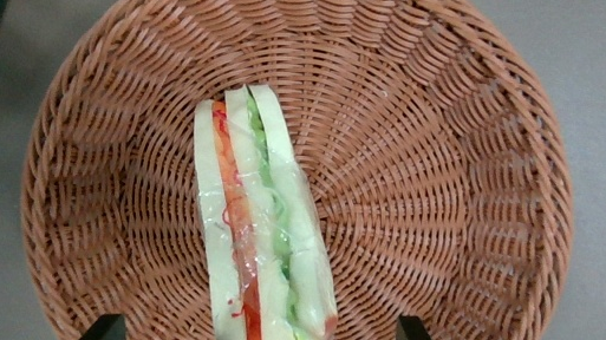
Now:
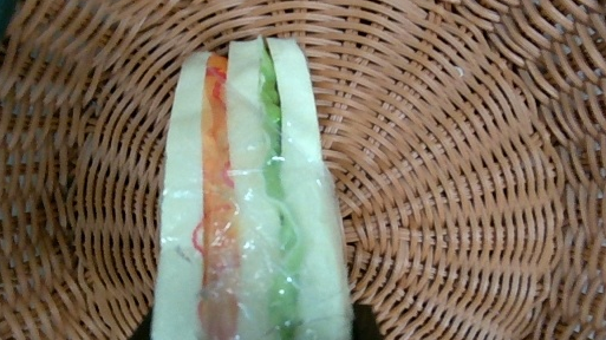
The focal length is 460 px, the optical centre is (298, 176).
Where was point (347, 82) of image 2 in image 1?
[309, 108]
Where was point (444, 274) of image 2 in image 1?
[389, 234]
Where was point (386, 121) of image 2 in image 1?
[338, 132]
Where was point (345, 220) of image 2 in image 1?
[317, 202]
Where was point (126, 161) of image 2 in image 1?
[161, 176]
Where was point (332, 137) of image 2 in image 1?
[302, 146]
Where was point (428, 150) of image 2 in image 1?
[368, 149]
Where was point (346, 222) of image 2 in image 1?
[318, 204]
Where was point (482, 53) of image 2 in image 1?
[399, 79]
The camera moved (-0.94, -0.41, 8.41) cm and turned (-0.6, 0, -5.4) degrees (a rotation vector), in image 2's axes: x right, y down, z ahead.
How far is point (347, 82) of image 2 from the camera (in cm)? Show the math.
Match in image 1: (309, 108)
Lens distortion: small
With the camera's turn undone = (309, 108) rotated by (0.6, 0, 5.4) degrees = (316, 104)
Parallax in x = 316 - 347 = -31 px
Pixels from centre = 316 - 298 = 18 px
Depth = (focal length × move right - pixels from centre × move ahead) / parallax = (460 × (-0.94) - 18 × 8.41) / (-31) = (-432.4 - 151.38) / (-31) = -583.78 / (-31) = 18.8 cm
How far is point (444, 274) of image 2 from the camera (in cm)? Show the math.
Match in image 1: (389, 234)
Lens distortion: small
With the camera's turn undone = (389, 234) rotated by (0.6, 0, 5.4) degrees = (383, 237)
Parallax in x = 383 - 444 = -61 px
Pixels from centre = 383 - 298 = 85 px
Depth = (focal length × move right - pixels from centre × move ahead) / parallax = (460 × (-0.94) - 85 × 8.41) / (-61) = (-432.4 - 714.85) / (-61) = -1147.25 / (-61) = 18.8 cm
